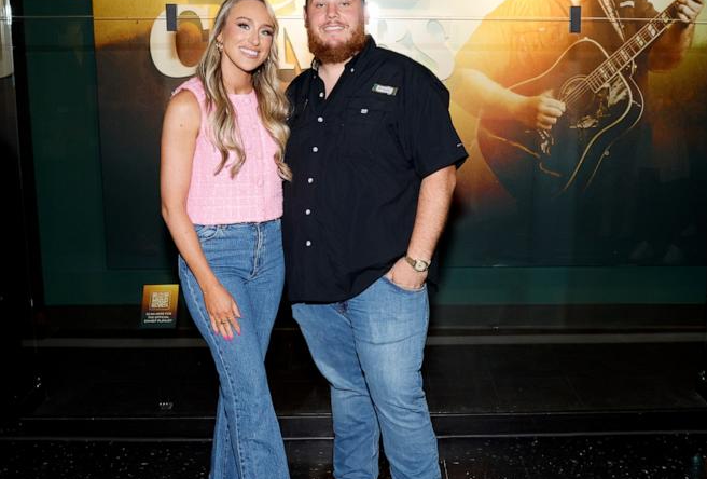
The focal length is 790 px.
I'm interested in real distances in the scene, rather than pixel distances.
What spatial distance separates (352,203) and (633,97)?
6.46 feet

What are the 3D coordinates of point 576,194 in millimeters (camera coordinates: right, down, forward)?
(1066, -214, 3731)

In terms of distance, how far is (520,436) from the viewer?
3077 millimetres

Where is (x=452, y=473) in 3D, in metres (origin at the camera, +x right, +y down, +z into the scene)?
(0.36, 0.84, 2.83)

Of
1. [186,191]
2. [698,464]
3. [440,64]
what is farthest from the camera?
[440,64]

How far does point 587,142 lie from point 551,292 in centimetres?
75

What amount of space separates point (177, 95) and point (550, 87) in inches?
79.4

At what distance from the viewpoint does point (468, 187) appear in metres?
3.75

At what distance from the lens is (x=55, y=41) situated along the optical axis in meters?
3.32

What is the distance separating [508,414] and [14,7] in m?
2.65

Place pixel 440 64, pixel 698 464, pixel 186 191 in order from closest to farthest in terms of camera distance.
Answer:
pixel 186 191 → pixel 698 464 → pixel 440 64

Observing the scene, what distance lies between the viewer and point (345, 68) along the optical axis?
223 cm

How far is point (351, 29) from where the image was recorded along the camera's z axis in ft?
7.12

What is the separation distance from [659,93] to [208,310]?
244cm

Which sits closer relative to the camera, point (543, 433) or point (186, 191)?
point (186, 191)

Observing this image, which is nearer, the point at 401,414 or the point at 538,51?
the point at 401,414

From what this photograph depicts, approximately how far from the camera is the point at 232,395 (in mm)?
2213

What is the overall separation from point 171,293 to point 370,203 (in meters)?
1.60

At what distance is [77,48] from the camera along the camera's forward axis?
3.33 meters

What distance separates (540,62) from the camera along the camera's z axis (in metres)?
3.47

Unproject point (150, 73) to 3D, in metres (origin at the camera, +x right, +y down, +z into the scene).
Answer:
(-0.84, -0.69, 3.32)

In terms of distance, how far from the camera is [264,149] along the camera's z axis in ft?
7.24

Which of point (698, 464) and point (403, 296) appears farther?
point (698, 464)
